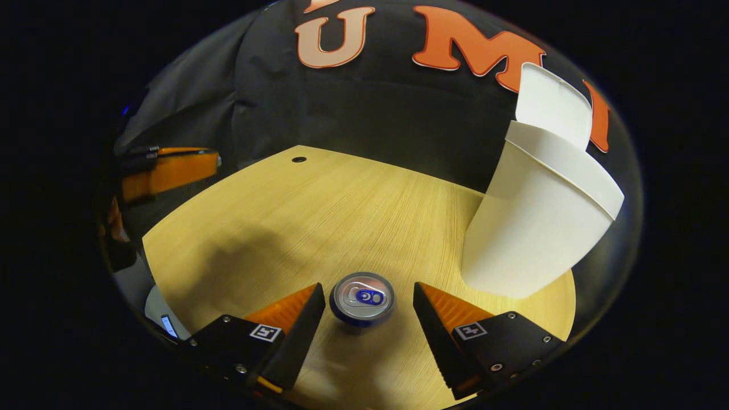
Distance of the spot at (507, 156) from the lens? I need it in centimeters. 21.1 centimeters
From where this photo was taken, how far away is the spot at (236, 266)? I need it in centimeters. 24.0 centimeters
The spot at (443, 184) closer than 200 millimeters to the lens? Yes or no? no
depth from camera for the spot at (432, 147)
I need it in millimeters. 454 millimeters
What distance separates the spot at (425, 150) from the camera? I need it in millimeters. 471 millimeters
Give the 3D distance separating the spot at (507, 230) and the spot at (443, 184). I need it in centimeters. 34.6 centimeters
